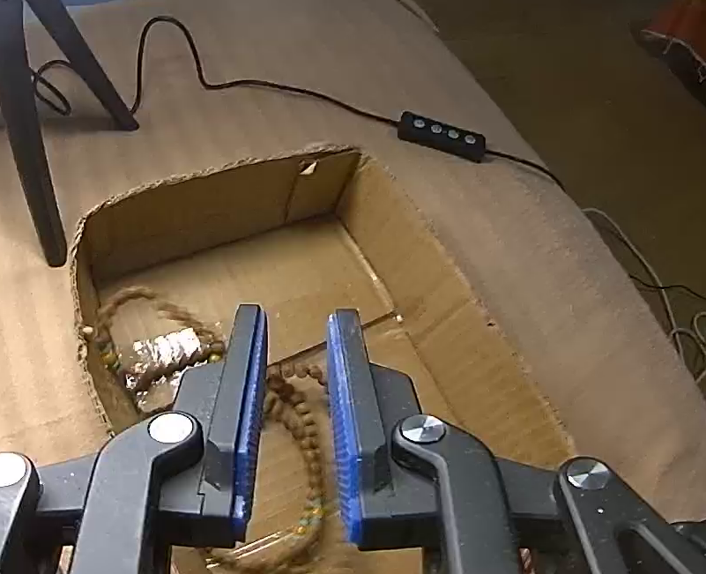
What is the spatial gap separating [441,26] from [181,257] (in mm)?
1020

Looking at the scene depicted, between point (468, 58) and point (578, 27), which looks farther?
point (578, 27)

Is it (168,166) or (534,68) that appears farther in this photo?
(534,68)

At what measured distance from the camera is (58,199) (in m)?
0.300

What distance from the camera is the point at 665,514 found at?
303 mm

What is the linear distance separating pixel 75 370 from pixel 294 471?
4.88 inches

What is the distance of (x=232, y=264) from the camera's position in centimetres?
30.4

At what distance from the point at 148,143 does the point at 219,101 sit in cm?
6.6

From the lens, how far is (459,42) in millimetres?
1085

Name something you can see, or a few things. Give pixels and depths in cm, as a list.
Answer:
- wooden beads (295,423): 27.1 cm

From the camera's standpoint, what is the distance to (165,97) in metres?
0.360

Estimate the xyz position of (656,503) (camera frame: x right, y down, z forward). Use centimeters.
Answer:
(20.4, 15.4, 30.5)

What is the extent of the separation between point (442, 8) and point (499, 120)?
85.6 cm

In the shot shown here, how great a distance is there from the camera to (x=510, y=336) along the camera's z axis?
1.105ft

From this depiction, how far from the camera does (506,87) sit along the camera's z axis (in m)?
1.038

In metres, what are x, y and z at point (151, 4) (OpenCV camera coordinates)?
(-0.174, -0.242, 0.402)

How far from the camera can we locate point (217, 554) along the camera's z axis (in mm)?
227
